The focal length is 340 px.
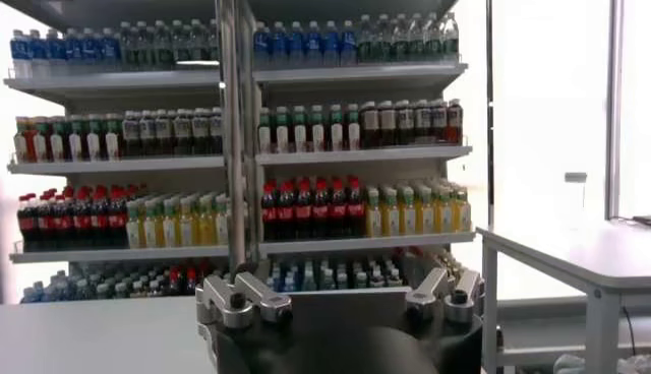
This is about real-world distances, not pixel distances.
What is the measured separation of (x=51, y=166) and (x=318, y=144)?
1060 millimetres

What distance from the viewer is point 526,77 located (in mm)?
1901

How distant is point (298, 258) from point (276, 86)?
78.1cm

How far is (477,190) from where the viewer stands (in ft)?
5.908

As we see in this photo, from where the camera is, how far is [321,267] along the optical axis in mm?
1431

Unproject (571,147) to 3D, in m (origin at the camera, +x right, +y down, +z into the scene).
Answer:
(1.403, -0.250, 1.946)

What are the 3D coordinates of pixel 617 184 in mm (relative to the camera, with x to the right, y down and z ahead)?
(1676, -37, 1946)

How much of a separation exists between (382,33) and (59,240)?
5.133ft

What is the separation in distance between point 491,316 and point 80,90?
1862 mm

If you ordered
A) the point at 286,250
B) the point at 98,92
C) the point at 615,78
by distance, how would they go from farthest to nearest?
1. the point at 615,78
2. the point at 98,92
3. the point at 286,250

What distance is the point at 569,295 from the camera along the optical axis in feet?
6.659

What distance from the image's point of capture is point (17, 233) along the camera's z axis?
1.970m

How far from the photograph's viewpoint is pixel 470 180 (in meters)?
1.799

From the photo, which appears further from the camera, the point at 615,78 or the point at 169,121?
the point at 615,78

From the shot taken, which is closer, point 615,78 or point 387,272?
point 387,272

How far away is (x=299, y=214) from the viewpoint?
1363mm

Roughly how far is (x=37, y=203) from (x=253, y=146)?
2.934ft

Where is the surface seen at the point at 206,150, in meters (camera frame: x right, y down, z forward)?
(-0.506, -0.165, 1.389)

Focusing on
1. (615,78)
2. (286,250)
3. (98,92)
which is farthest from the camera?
(615,78)

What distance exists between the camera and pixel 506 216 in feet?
6.393

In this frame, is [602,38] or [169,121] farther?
[602,38]

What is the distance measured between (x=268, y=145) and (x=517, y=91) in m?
1.469

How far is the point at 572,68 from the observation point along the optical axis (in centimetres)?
191.2
